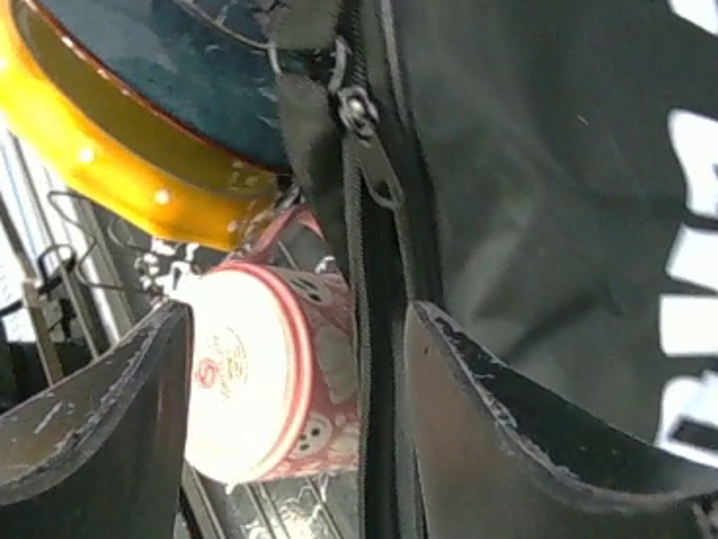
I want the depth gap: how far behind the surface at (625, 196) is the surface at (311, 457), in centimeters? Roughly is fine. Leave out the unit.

9

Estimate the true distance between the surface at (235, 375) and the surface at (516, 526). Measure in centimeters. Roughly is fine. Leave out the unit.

23

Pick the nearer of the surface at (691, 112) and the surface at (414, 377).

surface at (414, 377)

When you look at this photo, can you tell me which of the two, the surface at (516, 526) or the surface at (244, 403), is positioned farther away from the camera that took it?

surface at (244, 403)

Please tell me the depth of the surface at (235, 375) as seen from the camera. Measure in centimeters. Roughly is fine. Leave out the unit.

30

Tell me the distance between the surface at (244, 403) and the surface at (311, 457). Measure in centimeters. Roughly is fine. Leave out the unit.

3

